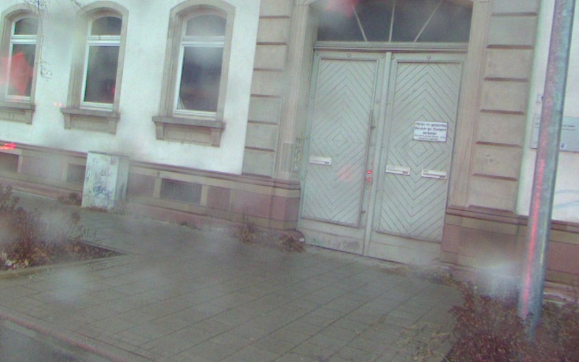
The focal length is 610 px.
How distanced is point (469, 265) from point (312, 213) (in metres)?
2.66

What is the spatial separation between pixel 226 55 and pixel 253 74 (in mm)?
695

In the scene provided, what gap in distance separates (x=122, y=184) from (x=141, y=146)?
2.60ft

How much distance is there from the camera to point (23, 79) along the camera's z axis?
1211 centimetres

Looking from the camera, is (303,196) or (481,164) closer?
(481,164)

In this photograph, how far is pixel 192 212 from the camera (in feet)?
34.9

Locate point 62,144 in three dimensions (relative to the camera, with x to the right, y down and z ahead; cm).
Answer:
(-470, -71, 1210)

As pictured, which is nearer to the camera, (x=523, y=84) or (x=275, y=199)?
(x=523, y=84)

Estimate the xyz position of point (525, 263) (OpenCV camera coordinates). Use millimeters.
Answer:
(3046, 1024, 8426)

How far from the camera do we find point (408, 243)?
9.57m

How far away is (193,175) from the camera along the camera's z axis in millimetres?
10660

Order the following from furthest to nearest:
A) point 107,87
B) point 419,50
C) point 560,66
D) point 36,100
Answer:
point 36,100 → point 107,87 → point 419,50 → point 560,66

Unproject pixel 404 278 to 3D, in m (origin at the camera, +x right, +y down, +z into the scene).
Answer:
(1.51, 1.25, 8.43)

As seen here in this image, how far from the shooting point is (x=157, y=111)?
11.1m

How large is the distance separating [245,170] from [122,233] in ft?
7.55

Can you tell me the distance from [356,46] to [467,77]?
5.85ft

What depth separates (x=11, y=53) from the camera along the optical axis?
43.0ft

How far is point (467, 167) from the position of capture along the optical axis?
346 inches

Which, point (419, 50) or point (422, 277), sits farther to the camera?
point (419, 50)

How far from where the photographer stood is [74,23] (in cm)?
1202

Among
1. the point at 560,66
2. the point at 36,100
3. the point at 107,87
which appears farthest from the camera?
the point at 36,100

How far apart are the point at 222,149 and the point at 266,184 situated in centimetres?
105

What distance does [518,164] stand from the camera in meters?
8.45
